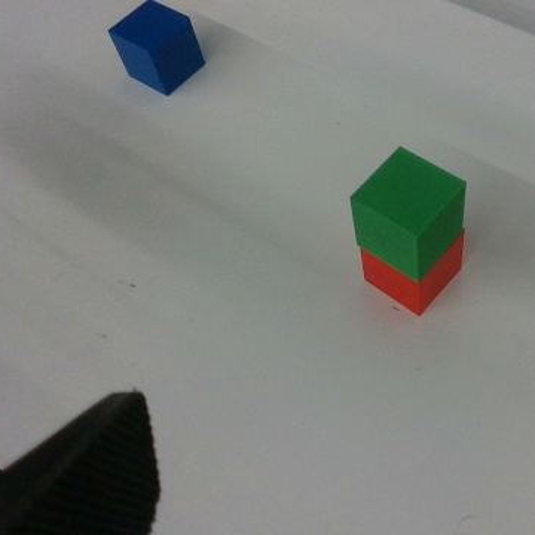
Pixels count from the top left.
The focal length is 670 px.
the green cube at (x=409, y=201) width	6.7 cm
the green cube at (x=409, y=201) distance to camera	38.8 cm
